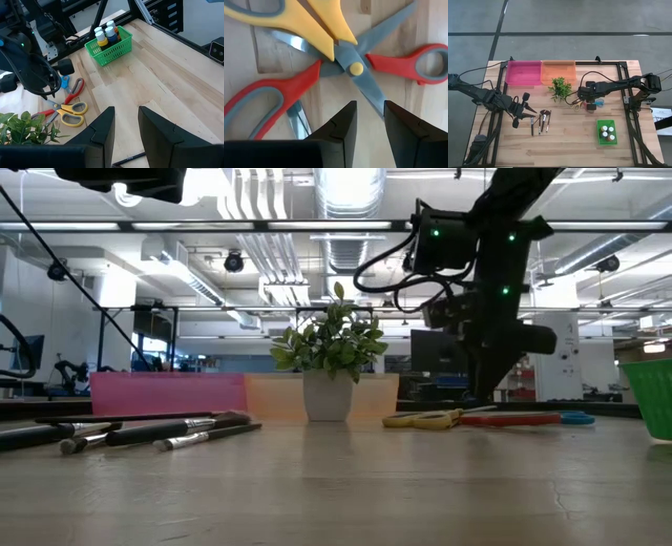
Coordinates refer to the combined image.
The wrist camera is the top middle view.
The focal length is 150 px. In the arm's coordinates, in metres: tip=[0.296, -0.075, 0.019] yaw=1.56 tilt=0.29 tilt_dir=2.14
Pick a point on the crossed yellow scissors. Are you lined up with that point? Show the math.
Crossed yellow scissors: pixel (311, 21)
Where the gripper would land: (365, 101)
Offset right in the picture ~ -0.040 m
Offset up in the picture ~ 0.061 m
Picture right, in the arm's axes = (cos(yaw), sin(yaw)) = (cos(1.56), sin(1.56)) = (0.011, 1.000)
Picture up, in the arm's axes = (-sin(yaw), cos(yaw)) = (-1.000, 0.011)
Move = offset right * picture right + offset up * picture up = -0.040 * (0.011, 1.000) + 0.061 * (-1.000, 0.011) = (-0.061, -0.039) m
Target = tip + move = (0.296, -0.075) + (-0.061, -0.039) = (0.235, -0.114) m
Distance to move = sqrt((-0.061)**2 + (-0.039)**2) = 0.072 m
Lined up (within 0.02 m)? 0.072 >= 0.02, so no
